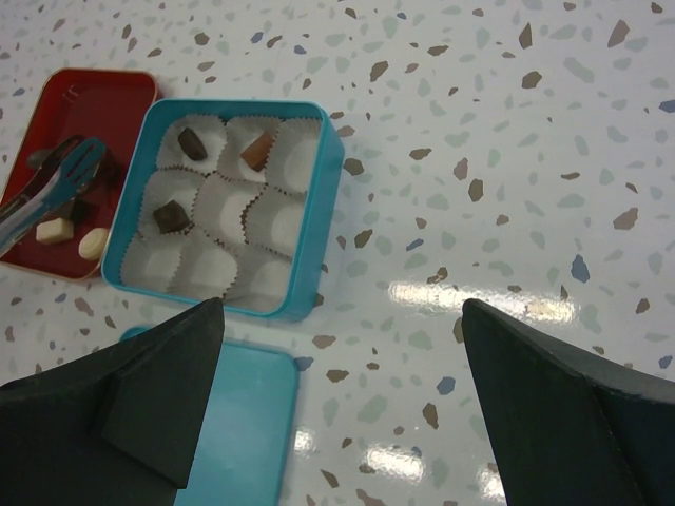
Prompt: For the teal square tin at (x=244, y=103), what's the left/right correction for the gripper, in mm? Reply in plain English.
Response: Taken left-right from the claw, the teal square tin at (x=244, y=103) is located 92 mm left.

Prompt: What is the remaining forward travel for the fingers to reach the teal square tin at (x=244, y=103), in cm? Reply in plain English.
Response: Ignoring sideways offset, the teal square tin at (x=244, y=103) is ahead of the fingertips along the gripper's pointing direction by 26.8 cm.

